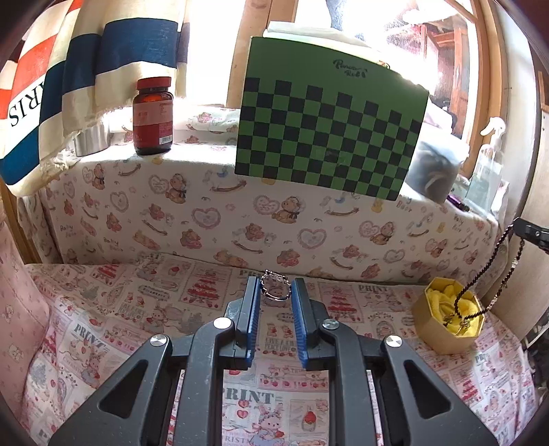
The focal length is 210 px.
range to the printed cloth seen at (137, 308) = 19.5 centimeters
depth at pixel (160, 215) = 24.5 centimeters
distance from the printed cloth seen at (137, 308) to pixel (413, 309) = 37.0 centimeters
